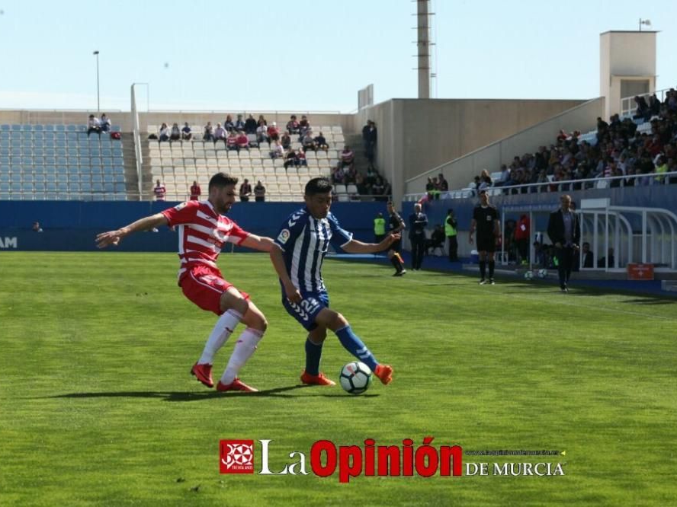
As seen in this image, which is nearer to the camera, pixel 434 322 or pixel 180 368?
pixel 180 368

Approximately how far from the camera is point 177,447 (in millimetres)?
8292

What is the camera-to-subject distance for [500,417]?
967 cm

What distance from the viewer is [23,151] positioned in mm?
68666

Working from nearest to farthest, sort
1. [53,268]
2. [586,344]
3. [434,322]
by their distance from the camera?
[586,344], [434,322], [53,268]

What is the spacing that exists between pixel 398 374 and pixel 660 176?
2255 centimetres

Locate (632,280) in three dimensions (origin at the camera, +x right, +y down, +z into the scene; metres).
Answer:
(7.14, 0.66, 31.75)

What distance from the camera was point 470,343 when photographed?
16085 mm

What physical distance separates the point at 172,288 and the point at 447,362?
15217mm

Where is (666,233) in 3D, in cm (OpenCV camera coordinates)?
(850, -52, 3386)

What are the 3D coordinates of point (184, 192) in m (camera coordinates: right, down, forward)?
(-7.81, -3.12, 66.15)

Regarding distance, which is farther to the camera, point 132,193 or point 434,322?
point 132,193

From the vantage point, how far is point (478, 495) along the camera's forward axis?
6.96 meters

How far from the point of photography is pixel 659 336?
56.2ft

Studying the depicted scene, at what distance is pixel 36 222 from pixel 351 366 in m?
51.9

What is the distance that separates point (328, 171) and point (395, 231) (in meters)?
57.0

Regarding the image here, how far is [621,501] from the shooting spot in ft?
22.4

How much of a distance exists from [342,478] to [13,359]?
24.6 ft

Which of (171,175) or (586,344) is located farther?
(171,175)

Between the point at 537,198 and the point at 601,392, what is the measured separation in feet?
94.3

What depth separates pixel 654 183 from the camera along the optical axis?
33.7 metres

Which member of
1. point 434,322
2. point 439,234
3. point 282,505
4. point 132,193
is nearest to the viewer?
point 282,505

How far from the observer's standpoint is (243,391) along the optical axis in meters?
11.1
